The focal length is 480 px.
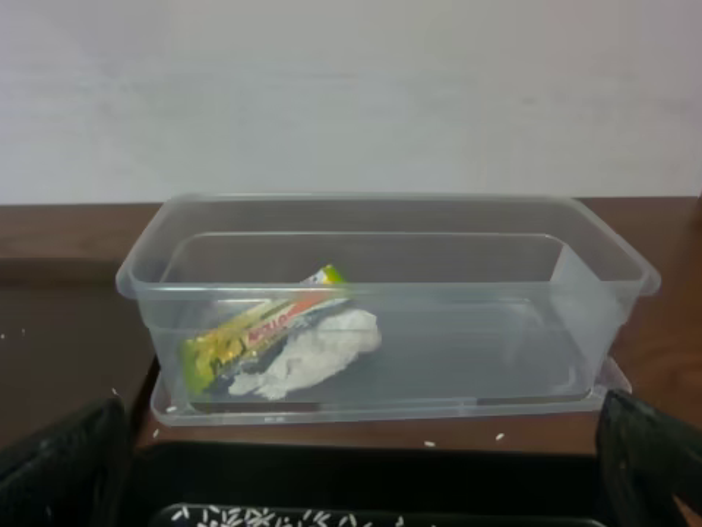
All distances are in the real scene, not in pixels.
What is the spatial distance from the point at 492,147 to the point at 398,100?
0.14 metres

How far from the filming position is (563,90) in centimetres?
57.2

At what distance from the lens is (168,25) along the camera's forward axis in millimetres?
504

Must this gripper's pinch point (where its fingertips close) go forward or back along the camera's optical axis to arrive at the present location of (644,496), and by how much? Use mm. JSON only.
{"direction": "back", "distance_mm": 19}

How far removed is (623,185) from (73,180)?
0.72m

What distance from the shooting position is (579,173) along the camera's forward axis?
0.63 meters

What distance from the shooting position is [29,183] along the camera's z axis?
1.896 ft

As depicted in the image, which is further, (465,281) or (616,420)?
(465,281)

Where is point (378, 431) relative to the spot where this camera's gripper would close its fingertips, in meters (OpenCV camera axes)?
(0.017, 0.072, 0.207)

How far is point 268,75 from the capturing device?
1.764ft

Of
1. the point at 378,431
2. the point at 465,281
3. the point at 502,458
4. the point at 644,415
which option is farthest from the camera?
the point at 465,281

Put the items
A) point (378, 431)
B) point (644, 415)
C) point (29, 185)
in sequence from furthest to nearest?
point (29, 185) → point (378, 431) → point (644, 415)

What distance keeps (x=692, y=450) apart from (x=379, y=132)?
54.6 cm

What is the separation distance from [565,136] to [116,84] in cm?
54.4

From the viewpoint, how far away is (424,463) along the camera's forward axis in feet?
0.81

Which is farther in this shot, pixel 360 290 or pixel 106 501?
pixel 360 290

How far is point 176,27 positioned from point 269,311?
1.286 ft

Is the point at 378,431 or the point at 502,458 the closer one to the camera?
the point at 502,458

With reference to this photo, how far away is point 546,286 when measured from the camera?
273mm

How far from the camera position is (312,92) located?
551mm

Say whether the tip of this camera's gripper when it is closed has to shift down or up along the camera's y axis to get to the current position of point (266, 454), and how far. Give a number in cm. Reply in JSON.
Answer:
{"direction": "down", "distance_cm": 6.5}

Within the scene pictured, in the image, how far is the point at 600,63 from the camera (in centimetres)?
55.9

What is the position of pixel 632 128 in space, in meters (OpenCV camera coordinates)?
(0.363, -0.174, 0.603)

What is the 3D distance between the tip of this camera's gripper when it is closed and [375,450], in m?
0.17

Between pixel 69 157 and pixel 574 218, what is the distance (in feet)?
1.82

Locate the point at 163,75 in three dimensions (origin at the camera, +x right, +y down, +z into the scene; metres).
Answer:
(-0.210, -0.210, 0.528)

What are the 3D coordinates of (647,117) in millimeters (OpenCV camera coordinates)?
(379, -186, 598)
